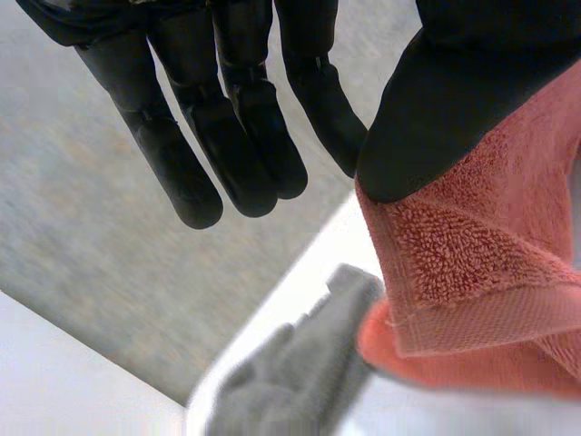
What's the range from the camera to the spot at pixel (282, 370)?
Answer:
It's about 0.423 metres away.
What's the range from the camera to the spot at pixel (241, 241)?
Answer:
It's about 0.710 metres away.
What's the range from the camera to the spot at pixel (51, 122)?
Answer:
It's about 0.607 metres away.
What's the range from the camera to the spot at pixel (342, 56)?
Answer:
It's about 0.741 metres away.
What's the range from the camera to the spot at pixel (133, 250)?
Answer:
It's about 0.657 metres away.
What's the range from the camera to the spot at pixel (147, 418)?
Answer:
It's about 0.576 metres away.
